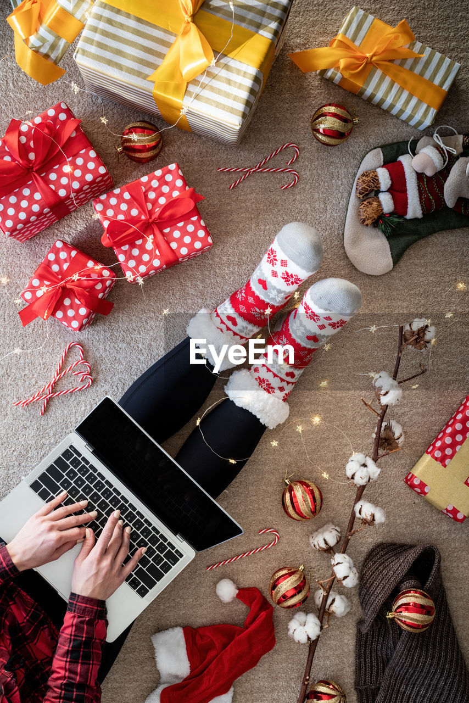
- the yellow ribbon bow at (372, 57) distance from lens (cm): 111.5
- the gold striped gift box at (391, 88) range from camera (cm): 115.4
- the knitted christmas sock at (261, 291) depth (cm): 109.0
